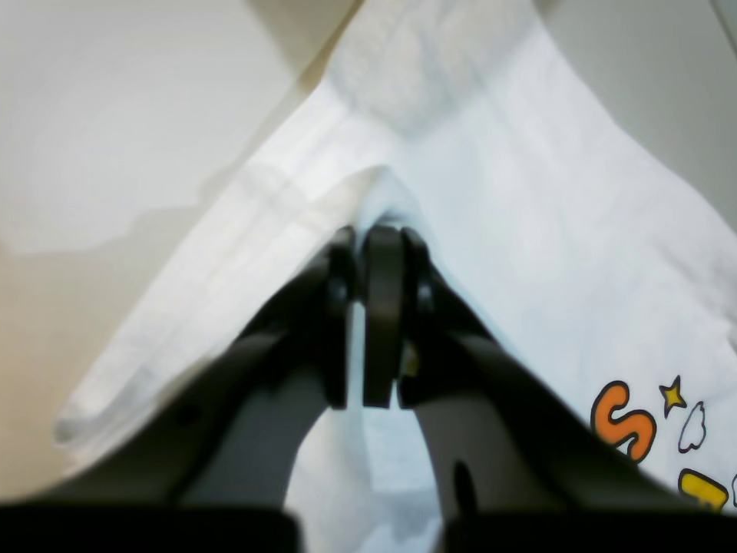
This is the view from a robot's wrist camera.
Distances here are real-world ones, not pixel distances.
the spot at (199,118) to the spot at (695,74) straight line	30.7 cm.
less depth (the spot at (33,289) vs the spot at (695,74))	The spot at (33,289).
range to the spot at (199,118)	14.9 cm.
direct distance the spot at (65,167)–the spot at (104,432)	8.3 cm.
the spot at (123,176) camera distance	13.9 cm.
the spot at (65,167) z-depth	13.2 cm.
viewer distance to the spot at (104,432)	13.1 cm.
